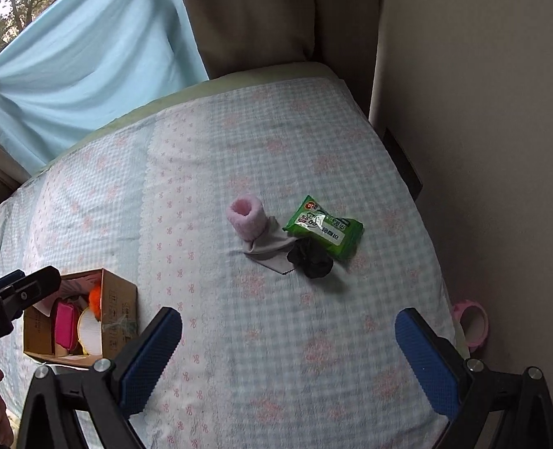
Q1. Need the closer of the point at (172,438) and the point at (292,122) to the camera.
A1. The point at (172,438)

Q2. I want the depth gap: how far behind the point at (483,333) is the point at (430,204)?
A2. Around 24.1 cm

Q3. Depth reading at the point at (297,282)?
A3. Around 38.5 cm

